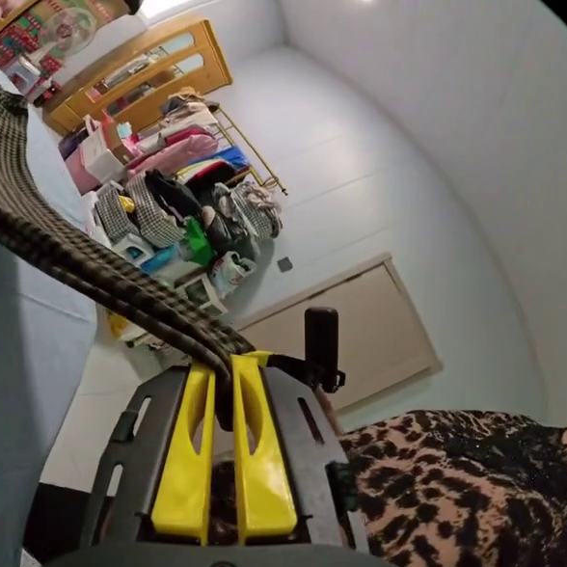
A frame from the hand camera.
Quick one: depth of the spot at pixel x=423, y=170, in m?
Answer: ~2.98 m.
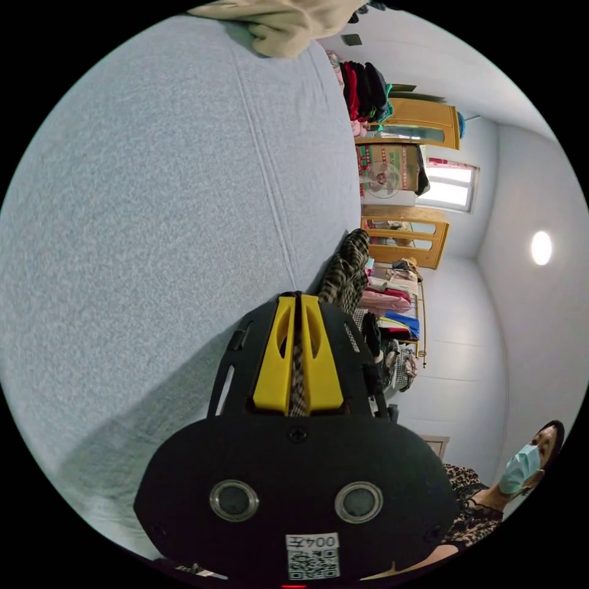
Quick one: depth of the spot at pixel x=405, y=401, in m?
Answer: ~1.94 m.
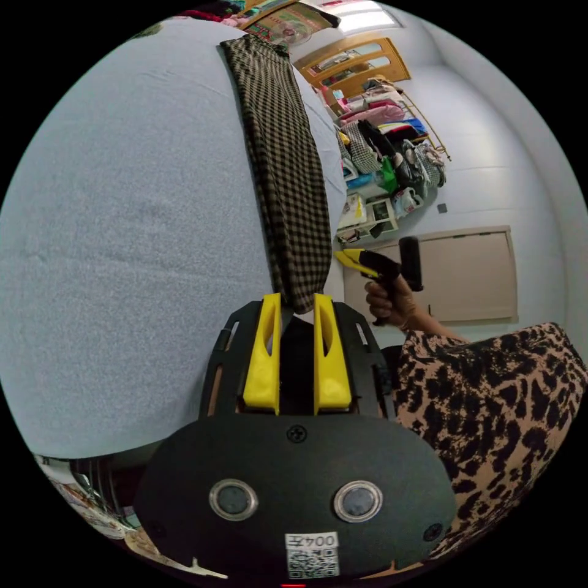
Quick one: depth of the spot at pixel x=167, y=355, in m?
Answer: ~0.15 m.
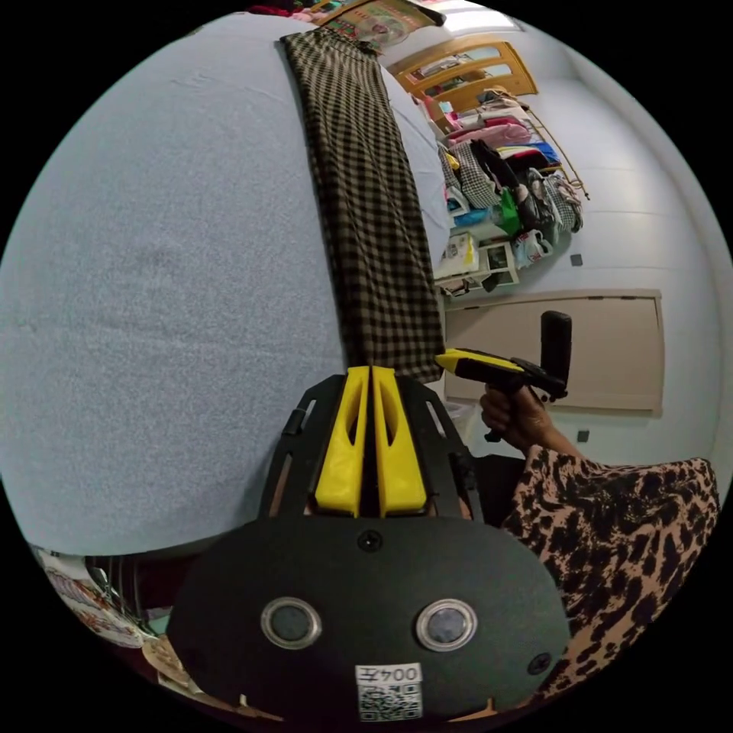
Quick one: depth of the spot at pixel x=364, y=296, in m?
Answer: ~0.23 m.
